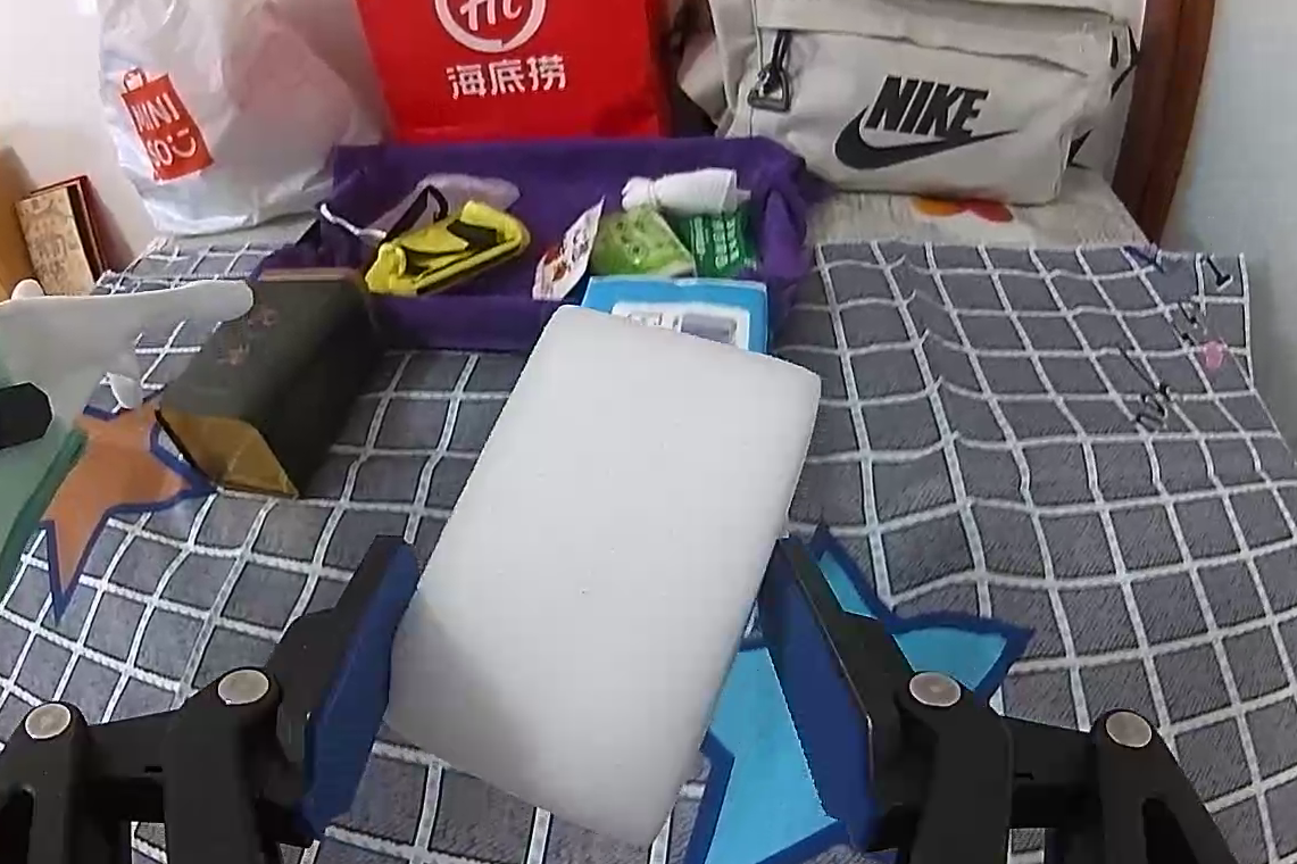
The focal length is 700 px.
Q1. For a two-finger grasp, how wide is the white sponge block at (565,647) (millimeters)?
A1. 49 mm.

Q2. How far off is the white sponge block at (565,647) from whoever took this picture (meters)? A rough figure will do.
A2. 0.10 m.

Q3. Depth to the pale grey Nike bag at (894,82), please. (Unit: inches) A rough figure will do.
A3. 17 in.

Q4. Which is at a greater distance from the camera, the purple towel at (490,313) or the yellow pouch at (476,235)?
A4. The yellow pouch.

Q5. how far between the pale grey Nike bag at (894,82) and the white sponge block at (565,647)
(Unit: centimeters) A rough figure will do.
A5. 47 cm.

